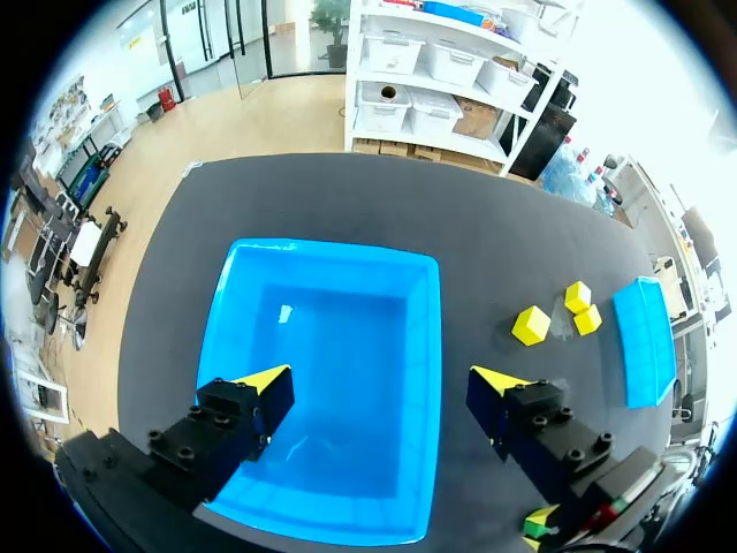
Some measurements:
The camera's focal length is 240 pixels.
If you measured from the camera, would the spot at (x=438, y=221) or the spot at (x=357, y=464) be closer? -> The spot at (x=357, y=464).
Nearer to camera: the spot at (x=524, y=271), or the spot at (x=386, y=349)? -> The spot at (x=386, y=349).
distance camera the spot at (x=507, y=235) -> 30.6cm.
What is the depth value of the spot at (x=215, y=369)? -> 14.6cm.
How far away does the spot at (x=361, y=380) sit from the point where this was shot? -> 21.1cm.
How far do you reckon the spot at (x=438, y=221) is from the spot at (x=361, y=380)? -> 21.0cm.
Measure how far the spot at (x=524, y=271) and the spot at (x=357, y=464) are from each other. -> 30.2cm.
